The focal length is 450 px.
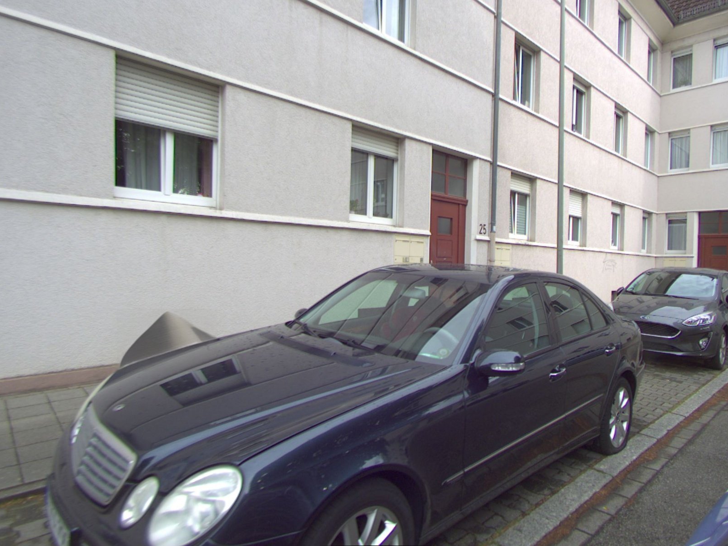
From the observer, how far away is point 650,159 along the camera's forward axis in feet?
55.1

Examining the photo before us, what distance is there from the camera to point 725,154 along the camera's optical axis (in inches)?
618

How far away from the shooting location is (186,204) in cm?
553

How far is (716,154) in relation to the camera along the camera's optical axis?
15890 millimetres

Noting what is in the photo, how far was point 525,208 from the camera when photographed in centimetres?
1102

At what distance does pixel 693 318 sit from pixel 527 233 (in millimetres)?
4888

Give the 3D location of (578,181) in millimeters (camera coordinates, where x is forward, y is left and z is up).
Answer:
(12260, -5927, 2427)

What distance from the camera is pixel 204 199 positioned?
18.6ft

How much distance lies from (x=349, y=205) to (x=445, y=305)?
11.6 ft

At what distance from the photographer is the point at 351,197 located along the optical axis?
769 centimetres

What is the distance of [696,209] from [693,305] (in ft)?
40.6

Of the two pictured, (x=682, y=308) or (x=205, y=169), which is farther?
(x=682, y=308)

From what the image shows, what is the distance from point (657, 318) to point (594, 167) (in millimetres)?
7698

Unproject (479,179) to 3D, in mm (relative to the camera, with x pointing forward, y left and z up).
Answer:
(9116, -2369, 1829)

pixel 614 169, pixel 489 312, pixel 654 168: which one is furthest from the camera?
pixel 654 168

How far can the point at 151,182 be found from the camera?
565 cm

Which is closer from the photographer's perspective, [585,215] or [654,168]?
[585,215]

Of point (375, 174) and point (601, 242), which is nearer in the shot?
point (375, 174)

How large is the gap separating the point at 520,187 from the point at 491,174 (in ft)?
4.87

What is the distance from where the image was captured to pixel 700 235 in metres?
16.1

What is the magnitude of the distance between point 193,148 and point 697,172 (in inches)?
699

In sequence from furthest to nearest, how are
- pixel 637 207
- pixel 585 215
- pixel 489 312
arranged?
pixel 637 207, pixel 585 215, pixel 489 312

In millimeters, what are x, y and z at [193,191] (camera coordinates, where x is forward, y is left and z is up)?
(5957, 2222, 1026)
